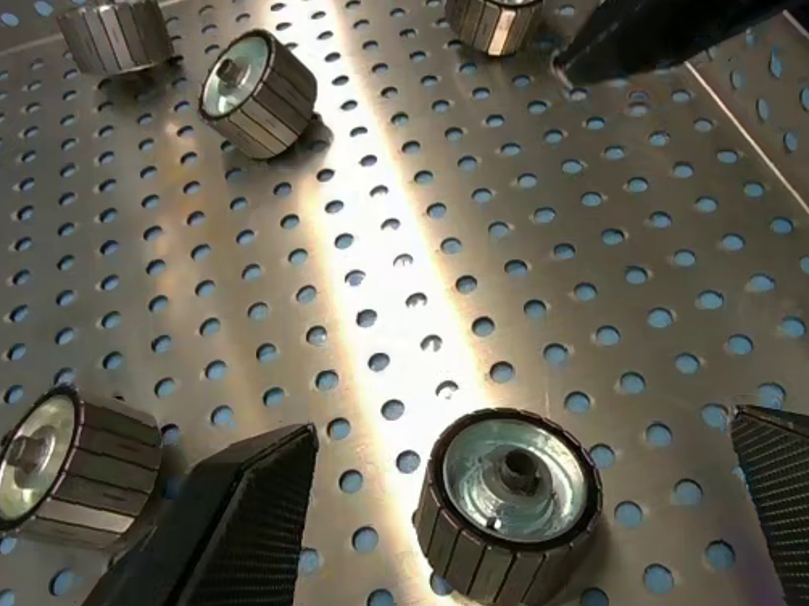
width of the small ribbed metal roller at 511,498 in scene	36 mm
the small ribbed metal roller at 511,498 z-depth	132 mm
